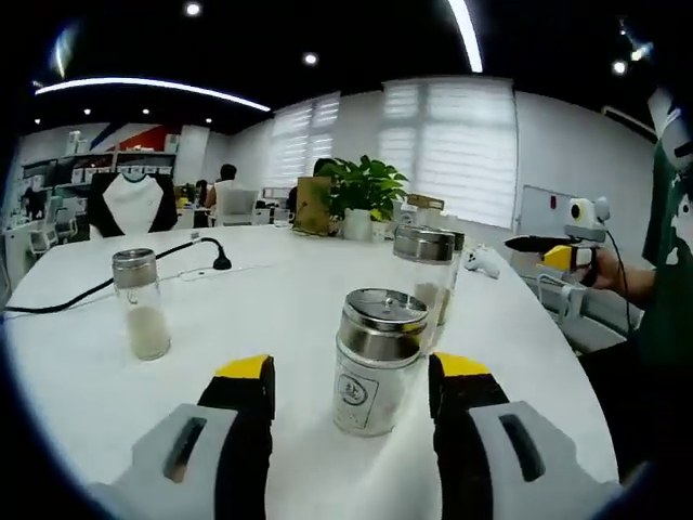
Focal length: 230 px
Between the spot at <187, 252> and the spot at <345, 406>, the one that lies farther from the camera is the spot at <187, 252>.
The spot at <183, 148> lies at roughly 3.27 meters from the camera.
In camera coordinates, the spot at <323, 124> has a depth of 2.96 meters.
